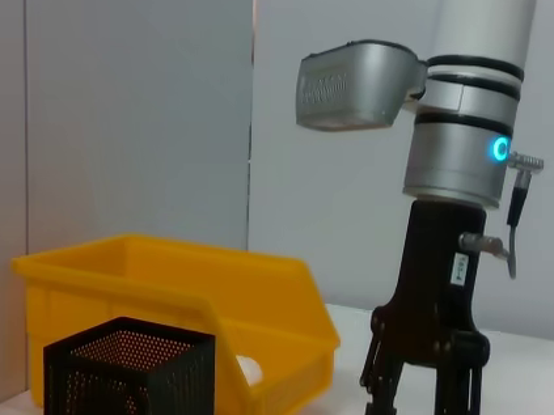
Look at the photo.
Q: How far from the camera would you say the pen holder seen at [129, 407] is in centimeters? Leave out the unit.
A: 42.1
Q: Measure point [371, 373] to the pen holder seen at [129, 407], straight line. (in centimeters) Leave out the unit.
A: 18.1
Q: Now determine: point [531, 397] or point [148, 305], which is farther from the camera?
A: point [531, 397]
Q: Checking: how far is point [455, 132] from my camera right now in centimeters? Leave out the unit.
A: 49.4
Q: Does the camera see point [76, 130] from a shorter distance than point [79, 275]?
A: No
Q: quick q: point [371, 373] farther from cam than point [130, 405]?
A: Yes
